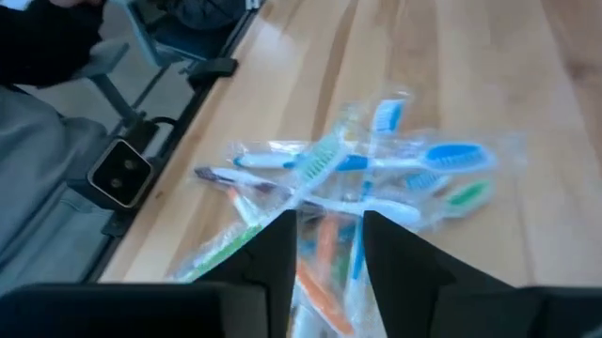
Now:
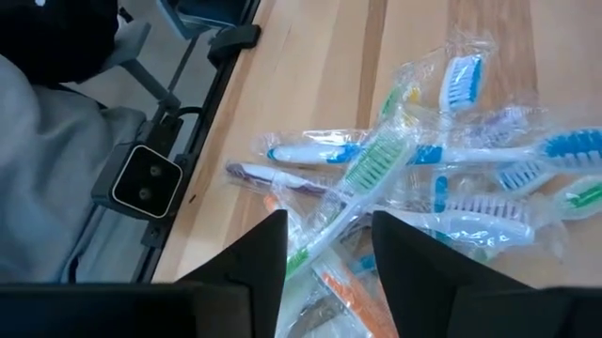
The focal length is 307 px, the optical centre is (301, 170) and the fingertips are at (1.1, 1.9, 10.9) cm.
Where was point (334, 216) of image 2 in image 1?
[281, 204]
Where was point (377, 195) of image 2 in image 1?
[317, 189]
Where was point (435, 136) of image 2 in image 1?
[365, 149]
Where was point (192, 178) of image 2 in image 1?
[160, 178]
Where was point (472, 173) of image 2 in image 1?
[389, 179]
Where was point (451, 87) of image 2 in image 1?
[379, 120]
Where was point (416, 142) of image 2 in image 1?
[351, 152]
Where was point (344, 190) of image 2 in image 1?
[292, 185]
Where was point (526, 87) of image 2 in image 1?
[431, 126]
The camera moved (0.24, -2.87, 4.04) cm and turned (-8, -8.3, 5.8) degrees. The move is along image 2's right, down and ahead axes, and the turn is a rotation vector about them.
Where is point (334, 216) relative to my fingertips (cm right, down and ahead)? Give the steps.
In image 1: (281, 204)
Lens distortion: small
With the camera's turn undone = (281, 204) rotated by (8, 8.3, -5.8) degrees = (327, 161)
Disparity in y = 161 - 216 = -55 px
Pixels from centre = 161 - 170 = -9 px
Depth = (focal length · move down - pixels from centre · move ahead) / disparity = (307 · (-2.87) - (-9) · 4.04) / (-55) = (-881.09 - (-36.36)) / (-55) = -844.73 / (-55) = 15.4 cm
Right of the camera = (x - centre x) · depth / focal length = (334 - 301) · 15.4 / 307 = 1.7 cm
Down from the camera = (y - centre y) · depth / focal length = (216 - 170) · 15.4 / 307 = 2.3 cm
Offset = (right, down, depth) - fingertips = (1.7, 2.3, 15.4) - (1.1, 1.9, 10.9) = (0.6, 0.4, 4.5) cm
Between the fingers? no
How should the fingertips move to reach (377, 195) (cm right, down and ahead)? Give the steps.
In image 1: (317, 189)
Lens distortion: small
With the camera's turn undone = (317, 189) rotated by (8, 8.3, -5.8) degrees = (362, 142)
Disparity in y = 142 - 195 = -53 px
Pixels from centre = 142 - 170 = -28 px
Depth = (focal length · move down - pixels from centre · move ahead) / disparity = (307 · (-2.87) - (-28) · 4.04) / (-53) = (-881.09 - (-113.12)) / (-53) = -767.97 / (-53) = 14.5 cm
Right of the camera = (x - centre x) · depth / focal length = (377 - 301) · 14.5 / 307 = 3.6 cm
Down from the camera = (y - centre y) · depth / focal length = (195 - 170) · 14.5 / 307 = 1.2 cm
Offset = (right, down, depth) - fingertips = (3.6, 1.2, 14.5) - (1.1, 1.9, 10.9) = (2.5, -0.7, 3.6) cm
Between the fingers? no
